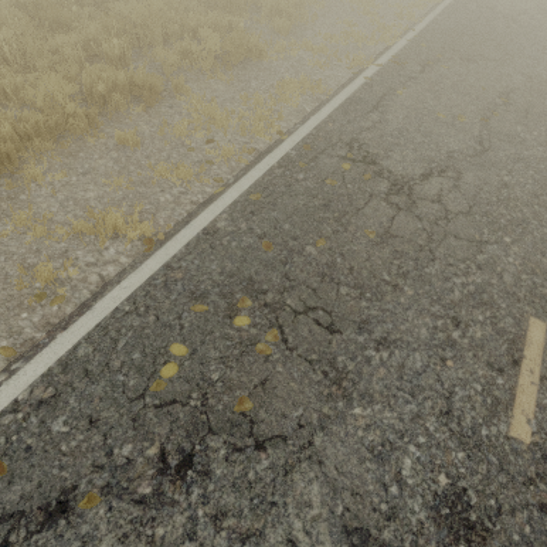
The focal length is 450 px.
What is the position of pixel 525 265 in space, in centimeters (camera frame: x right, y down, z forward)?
(294, -9, 520)

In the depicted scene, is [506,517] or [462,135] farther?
[462,135]

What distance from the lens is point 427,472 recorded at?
3.36 metres

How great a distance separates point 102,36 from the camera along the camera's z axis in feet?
25.3

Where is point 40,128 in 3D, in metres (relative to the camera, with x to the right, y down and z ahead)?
(-2.83, -1.76, 5.65)

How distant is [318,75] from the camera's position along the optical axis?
8.40 metres

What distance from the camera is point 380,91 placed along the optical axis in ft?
26.2

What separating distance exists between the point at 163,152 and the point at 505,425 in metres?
5.03

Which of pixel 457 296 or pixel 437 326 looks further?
pixel 457 296

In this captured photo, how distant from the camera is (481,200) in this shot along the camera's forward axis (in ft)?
19.7

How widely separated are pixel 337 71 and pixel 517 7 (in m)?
8.44

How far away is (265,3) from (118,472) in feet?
34.8

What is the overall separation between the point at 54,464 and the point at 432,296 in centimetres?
365

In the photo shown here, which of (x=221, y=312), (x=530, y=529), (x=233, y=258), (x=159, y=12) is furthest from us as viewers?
(x=159, y=12)

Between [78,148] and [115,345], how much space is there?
10.4 ft

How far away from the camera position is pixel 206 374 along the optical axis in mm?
3704

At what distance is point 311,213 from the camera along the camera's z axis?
17.5 ft

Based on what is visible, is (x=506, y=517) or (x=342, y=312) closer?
(x=506, y=517)

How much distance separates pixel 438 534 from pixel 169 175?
467cm

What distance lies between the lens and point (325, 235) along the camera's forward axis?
5094 millimetres

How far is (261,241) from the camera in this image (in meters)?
4.90

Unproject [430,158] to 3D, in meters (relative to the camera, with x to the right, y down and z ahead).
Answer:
(2.29, -1.68, 6.58)

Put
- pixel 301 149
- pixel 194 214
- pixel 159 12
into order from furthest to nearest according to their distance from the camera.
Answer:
1. pixel 159 12
2. pixel 301 149
3. pixel 194 214
